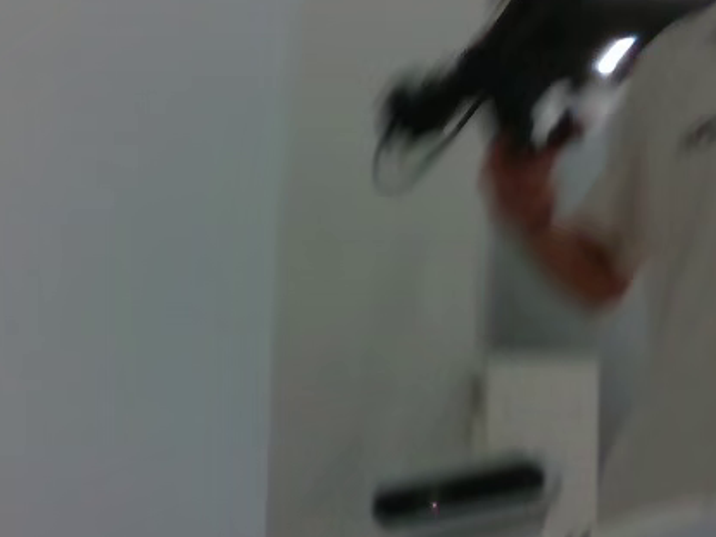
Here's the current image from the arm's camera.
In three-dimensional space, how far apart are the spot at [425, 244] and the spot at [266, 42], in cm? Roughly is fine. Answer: Approximately 97cm.
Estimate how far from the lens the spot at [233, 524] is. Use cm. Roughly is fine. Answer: It's 83cm away.
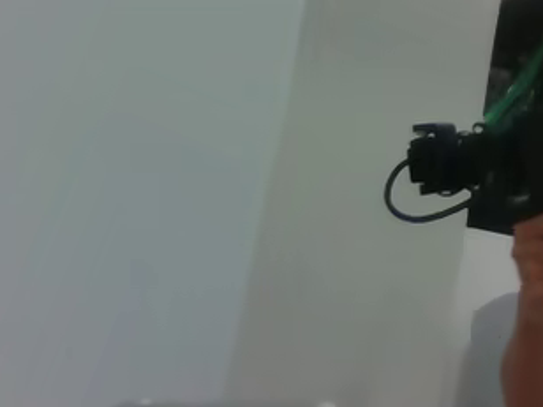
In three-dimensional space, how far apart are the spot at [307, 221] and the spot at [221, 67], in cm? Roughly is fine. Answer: Approximately 93cm.
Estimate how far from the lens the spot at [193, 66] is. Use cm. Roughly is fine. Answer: It's 94cm away.
